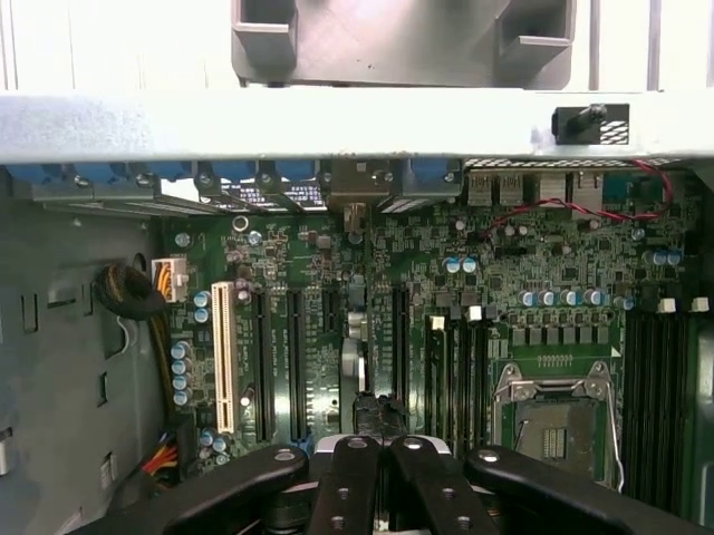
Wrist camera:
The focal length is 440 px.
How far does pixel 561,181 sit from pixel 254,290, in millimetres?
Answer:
About 179 mm.
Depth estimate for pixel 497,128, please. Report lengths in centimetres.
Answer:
About 11 cm.
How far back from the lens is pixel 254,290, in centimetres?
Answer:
About 25 cm.
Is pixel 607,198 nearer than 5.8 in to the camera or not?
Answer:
No.
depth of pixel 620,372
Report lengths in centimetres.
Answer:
About 27 cm.
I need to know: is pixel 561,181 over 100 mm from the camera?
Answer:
Yes.
